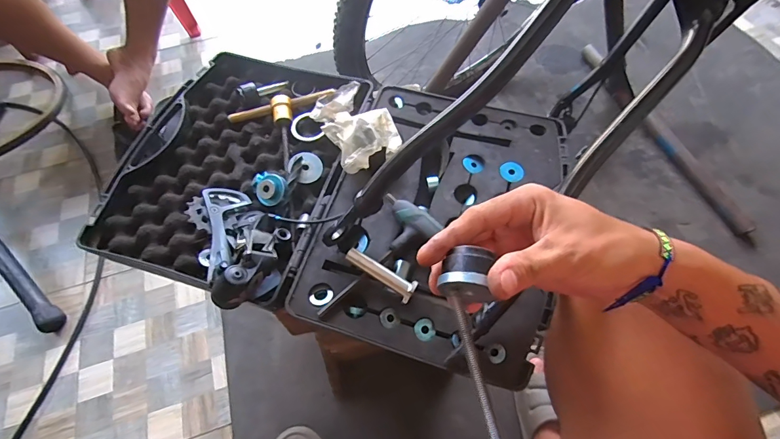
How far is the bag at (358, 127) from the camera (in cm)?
48.7
